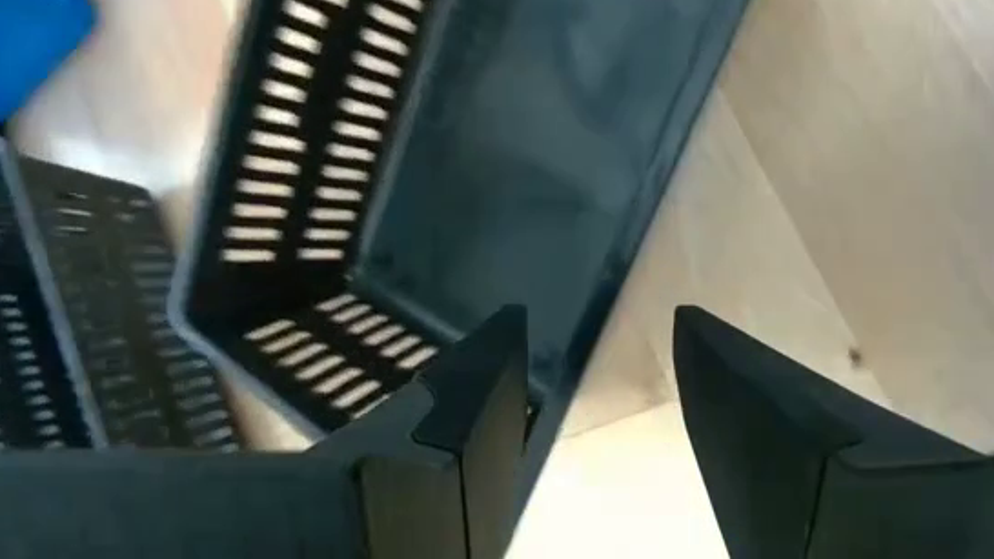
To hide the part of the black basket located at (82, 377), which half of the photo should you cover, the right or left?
left
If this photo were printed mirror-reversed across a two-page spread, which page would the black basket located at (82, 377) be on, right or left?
right
